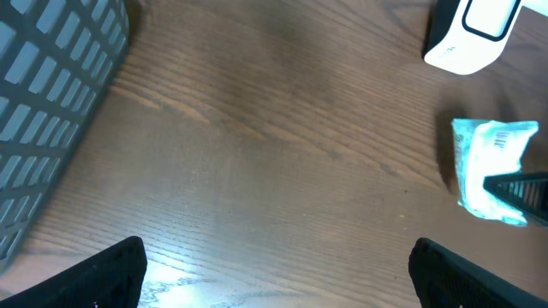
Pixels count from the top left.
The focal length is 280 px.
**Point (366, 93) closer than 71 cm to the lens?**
yes

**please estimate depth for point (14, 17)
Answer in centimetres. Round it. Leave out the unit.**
14

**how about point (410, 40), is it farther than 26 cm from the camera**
yes

